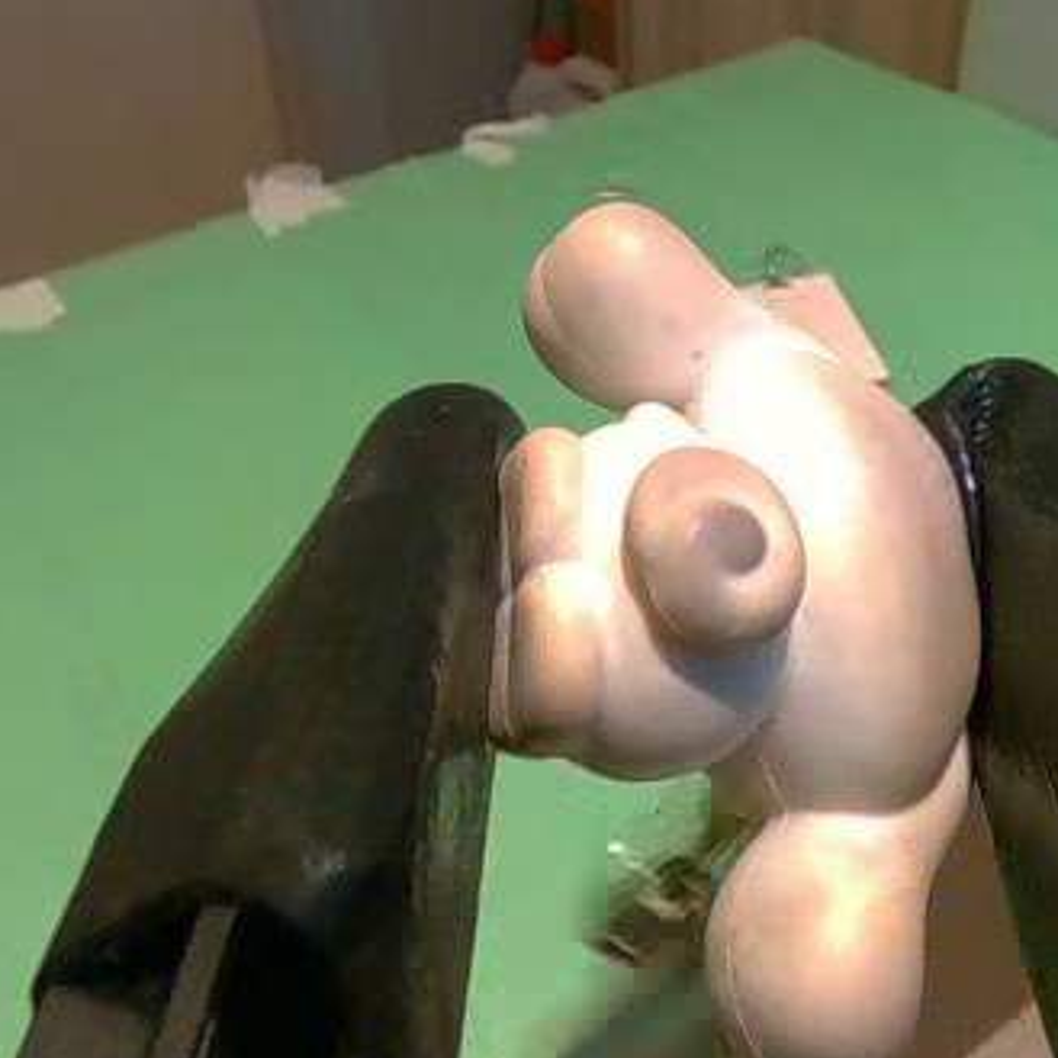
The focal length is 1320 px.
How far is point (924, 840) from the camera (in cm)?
8.3
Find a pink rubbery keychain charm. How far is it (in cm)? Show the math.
Pixel: (741, 606)
Opposite edges: (500, 631), (976, 657)
Span in the image = √((976 − 500)² + (657 − 631)²) = 477 px
True span ≈ 3.0 cm
Distance = focal length × true span / span in the image = 1320 × 3.0 / 477 = 8.3 cm
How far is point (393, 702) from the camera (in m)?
0.062
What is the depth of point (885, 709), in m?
0.080
